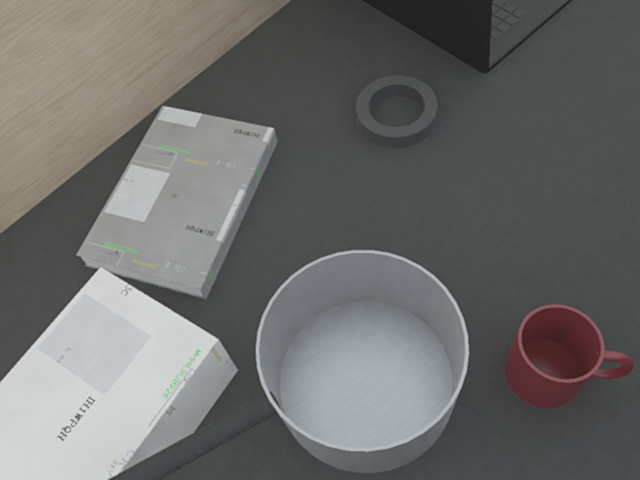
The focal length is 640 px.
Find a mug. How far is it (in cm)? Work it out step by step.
Pixel: (558, 355)
Edges: (523, 400), (596, 326)
Span in pixels = sqrt((596 - 523)**2 + (400 - 326)**2) = 104 px
Actual span ~ 10.9 cm
Distance = focal length * actual span / span in pixels = 640 * 10.9 / 104 = 67.1 cm
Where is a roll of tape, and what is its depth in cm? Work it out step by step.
Pixel: (400, 90)
Edges: (356, 108), (436, 115)
Span in pixels = sqrt((436 - 356)**2 + (115 - 108)**2) = 80 px
Actual span ~ 10.8 cm
Distance = focal length * actual span / span in pixels = 640 * 10.8 / 80 = 86.4 cm
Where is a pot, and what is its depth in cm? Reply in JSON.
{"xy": [347, 367], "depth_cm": 71.2}
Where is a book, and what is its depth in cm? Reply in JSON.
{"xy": [180, 201], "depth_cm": 81.8}
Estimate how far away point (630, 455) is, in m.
0.641
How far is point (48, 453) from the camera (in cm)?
60.3
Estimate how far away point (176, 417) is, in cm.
64.1
